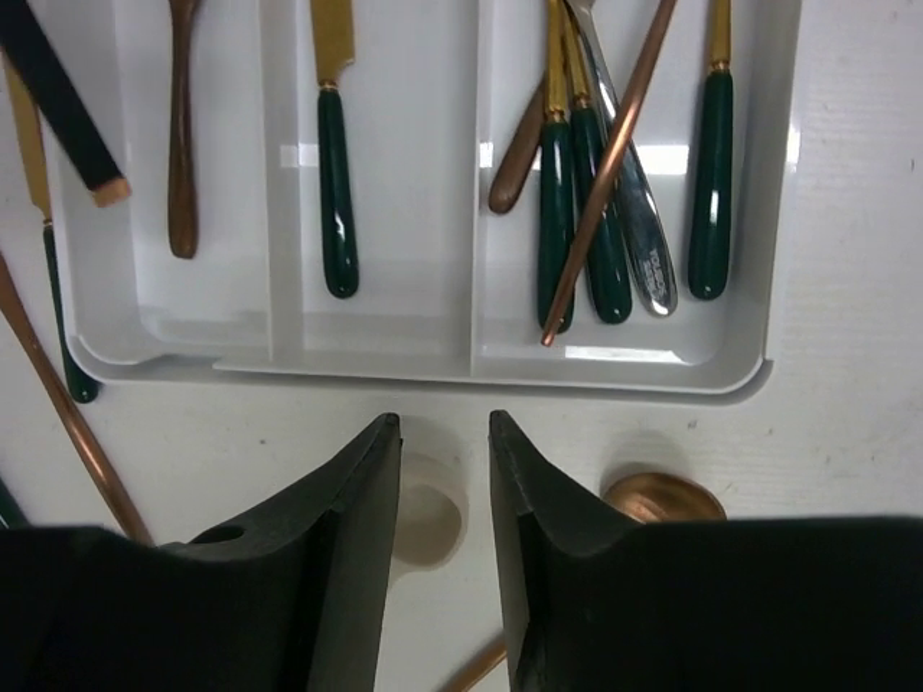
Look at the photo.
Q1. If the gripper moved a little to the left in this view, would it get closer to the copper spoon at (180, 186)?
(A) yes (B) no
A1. A

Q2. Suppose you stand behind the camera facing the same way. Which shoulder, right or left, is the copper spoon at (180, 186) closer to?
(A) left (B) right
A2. A

